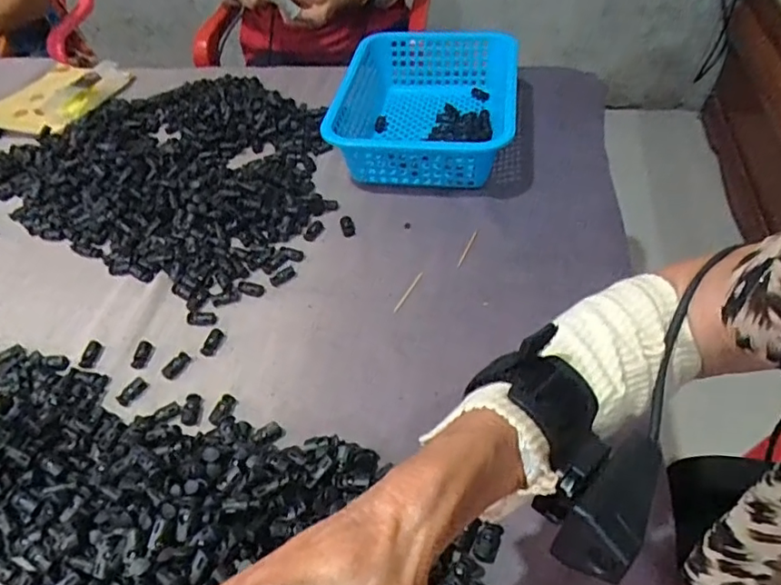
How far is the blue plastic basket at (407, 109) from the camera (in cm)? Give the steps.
Edges: (320, 125), (516, 124)
Actual size: about 25.4 cm
Size in pixels = sqrt((516 - 320)^2 + (125 - 124)^2) = 196 px
Focal length: about 570 px
Distance from the camera = focal length * actual size / size in pixels = 570 * 25.4 / 196 = 73.9 cm
